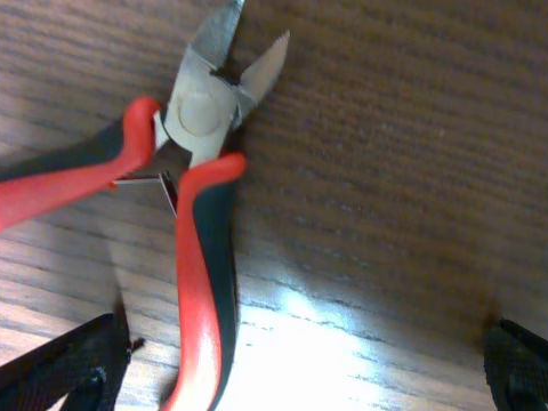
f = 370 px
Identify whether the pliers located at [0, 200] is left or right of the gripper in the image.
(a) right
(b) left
b
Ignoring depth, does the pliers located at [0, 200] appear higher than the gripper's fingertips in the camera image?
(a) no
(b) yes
b
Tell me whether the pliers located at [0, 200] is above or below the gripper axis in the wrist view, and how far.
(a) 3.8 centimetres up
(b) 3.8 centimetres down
a
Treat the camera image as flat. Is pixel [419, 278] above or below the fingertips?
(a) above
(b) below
a
